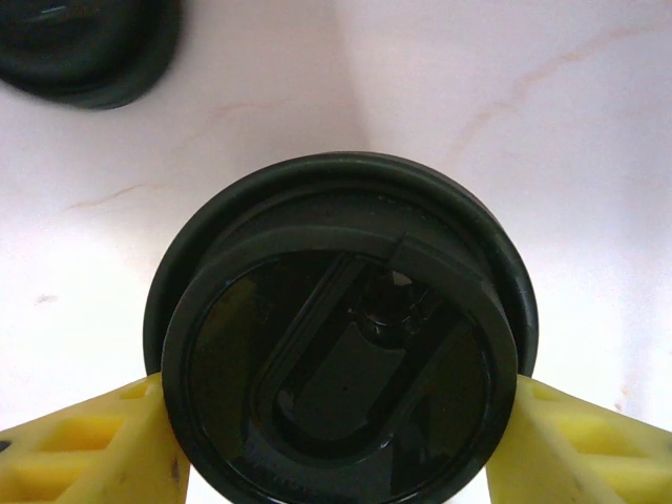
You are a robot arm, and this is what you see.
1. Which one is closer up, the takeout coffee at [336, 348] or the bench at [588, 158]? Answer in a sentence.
Of the takeout coffee at [336, 348] and the bench at [588, 158], the lower depth value goes to the takeout coffee.
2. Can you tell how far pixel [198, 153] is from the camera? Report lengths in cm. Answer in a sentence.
The range from the camera to pixel [198, 153] is 18.8 cm.
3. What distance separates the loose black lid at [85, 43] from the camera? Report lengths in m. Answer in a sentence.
The loose black lid at [85, 43] sits 0.146 m from the camera.
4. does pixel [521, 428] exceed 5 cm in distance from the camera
yes
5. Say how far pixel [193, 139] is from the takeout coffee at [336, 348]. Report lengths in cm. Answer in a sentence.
In the real scene, pixel [193, 139] and the takeout coffee at [336, 348] are separated by 14.1 cm, point to point.
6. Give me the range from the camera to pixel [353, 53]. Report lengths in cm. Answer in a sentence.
In camera coordinates, pixel [353, 53] has a depth of 18.2 cm.
